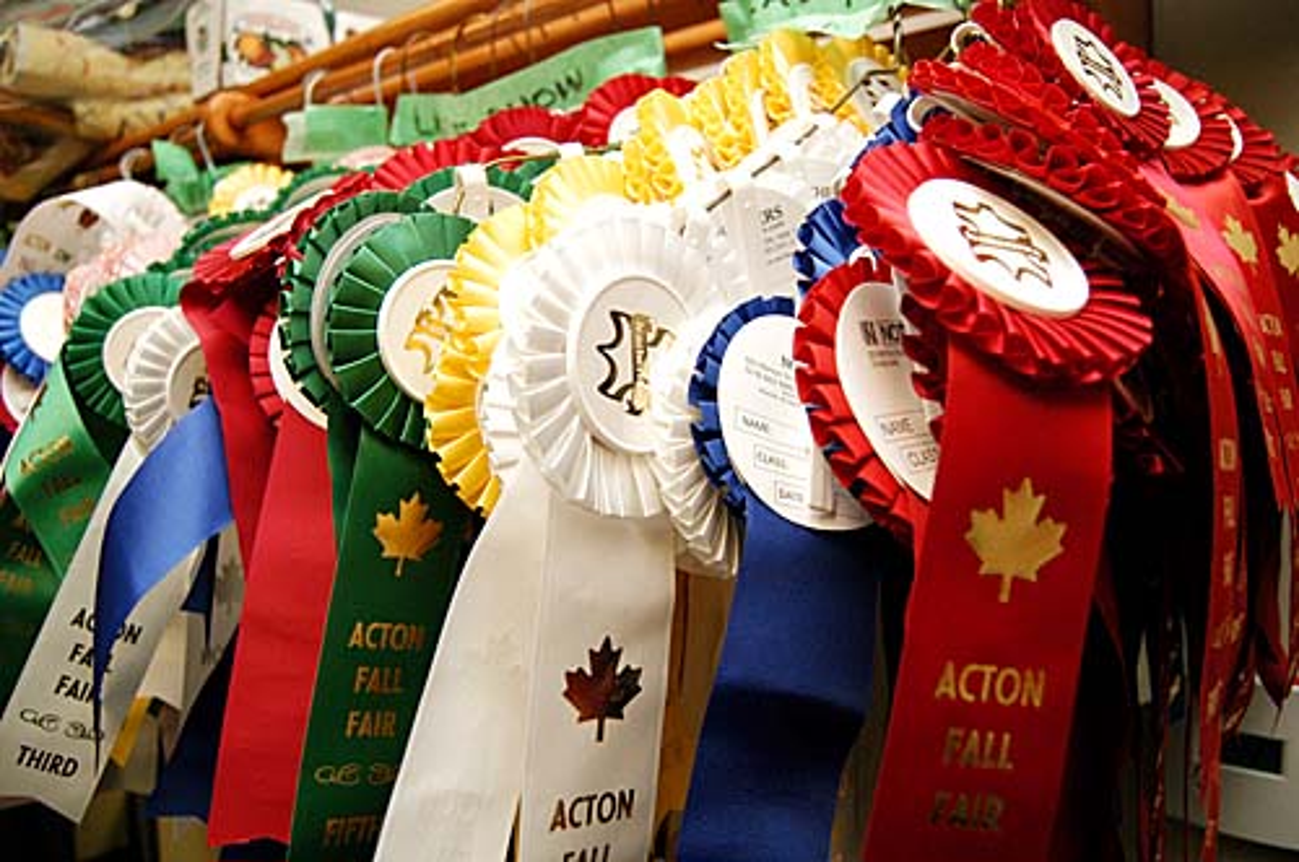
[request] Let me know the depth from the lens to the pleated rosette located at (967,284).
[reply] 52.9 cm
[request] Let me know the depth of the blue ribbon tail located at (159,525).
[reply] 79.1 cm
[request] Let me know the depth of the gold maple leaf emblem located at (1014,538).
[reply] 53.1 cm
